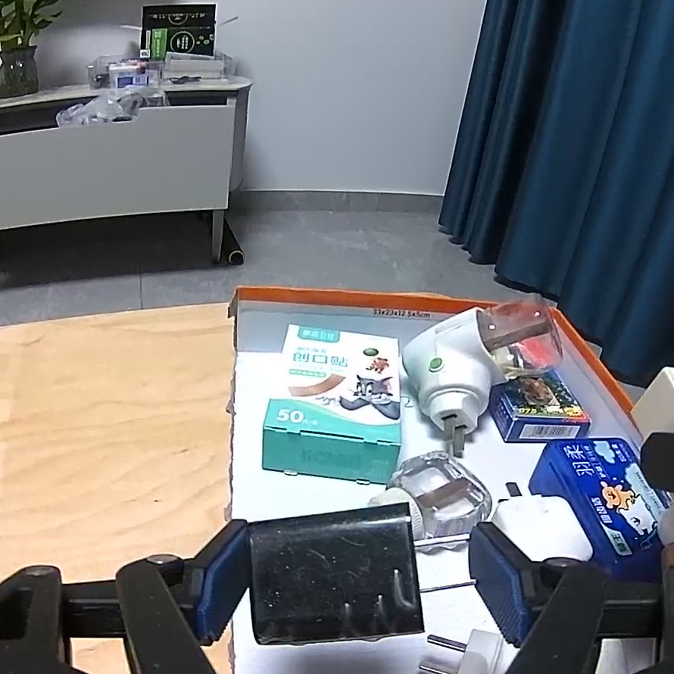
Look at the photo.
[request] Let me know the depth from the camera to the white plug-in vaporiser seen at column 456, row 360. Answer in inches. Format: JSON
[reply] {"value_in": 12.6}
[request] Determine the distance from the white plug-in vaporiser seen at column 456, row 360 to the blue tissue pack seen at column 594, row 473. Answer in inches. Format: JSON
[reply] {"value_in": 4.0}
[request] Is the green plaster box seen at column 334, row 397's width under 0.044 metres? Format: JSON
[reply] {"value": false}
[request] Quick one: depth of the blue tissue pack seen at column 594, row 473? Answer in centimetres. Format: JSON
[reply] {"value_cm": 27.7}
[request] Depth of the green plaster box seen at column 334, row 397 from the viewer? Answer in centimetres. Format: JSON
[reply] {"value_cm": 30.0}
